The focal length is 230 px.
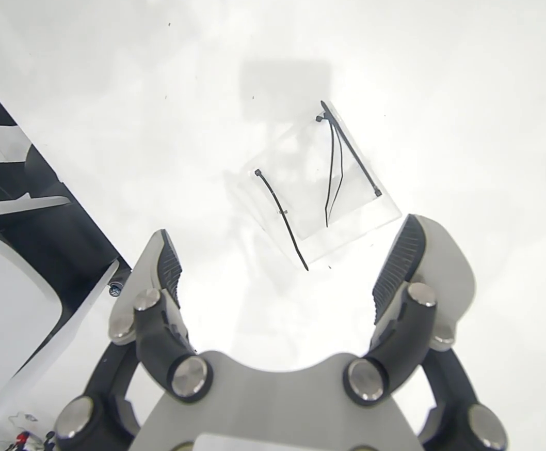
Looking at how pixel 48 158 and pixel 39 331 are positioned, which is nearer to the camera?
pixel 48 158

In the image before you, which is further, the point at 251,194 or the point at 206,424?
the point at 251,194

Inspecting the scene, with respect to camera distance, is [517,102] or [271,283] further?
[271,283]

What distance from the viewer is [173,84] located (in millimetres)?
183

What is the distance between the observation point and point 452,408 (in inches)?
2.55

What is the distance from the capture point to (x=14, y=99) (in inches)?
8.49

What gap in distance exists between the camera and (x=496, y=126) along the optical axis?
0.508 ft

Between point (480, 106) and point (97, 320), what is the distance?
6.526 feet

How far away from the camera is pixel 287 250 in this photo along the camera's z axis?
23.4 centimetres

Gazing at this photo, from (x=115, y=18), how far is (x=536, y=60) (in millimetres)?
292

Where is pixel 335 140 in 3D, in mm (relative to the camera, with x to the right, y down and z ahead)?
(51, -68, 179)

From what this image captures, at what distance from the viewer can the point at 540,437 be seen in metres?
0.279

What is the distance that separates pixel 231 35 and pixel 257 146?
0.260 ft

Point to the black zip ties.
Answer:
[351,150]

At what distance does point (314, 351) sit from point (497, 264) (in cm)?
21.2

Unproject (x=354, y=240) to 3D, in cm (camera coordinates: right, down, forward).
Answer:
(7.7, 1.3, 21.5)

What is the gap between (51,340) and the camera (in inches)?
12.96

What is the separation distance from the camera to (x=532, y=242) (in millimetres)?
184

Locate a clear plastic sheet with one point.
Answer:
[363, 213]
